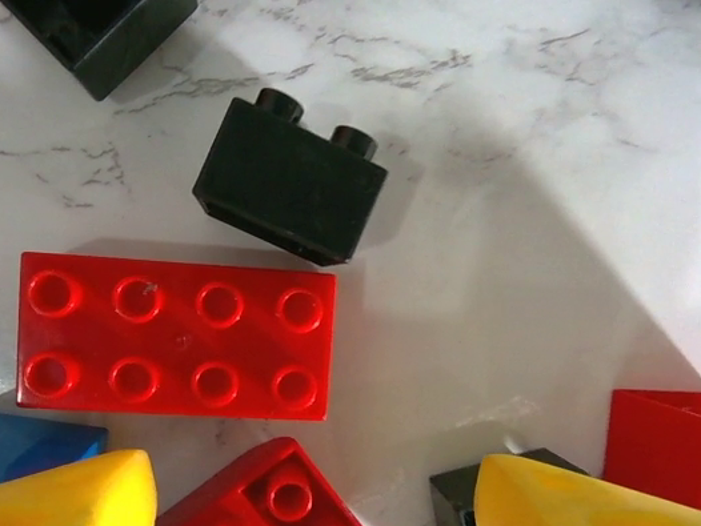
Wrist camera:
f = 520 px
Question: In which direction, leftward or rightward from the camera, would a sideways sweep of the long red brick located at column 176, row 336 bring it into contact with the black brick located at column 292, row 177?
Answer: rightward

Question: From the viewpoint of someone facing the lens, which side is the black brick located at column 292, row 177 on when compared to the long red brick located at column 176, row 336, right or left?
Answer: left

